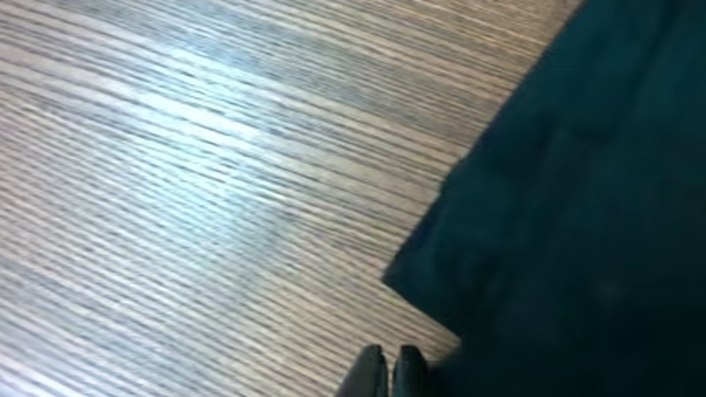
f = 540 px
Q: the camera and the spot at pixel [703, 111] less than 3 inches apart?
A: No.
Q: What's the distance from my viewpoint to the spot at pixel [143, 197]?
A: 5.8 inches.
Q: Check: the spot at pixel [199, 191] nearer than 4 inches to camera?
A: No.
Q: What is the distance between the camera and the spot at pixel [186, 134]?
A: 5.9 inches.
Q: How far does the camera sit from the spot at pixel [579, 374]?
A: 5.2 inches.
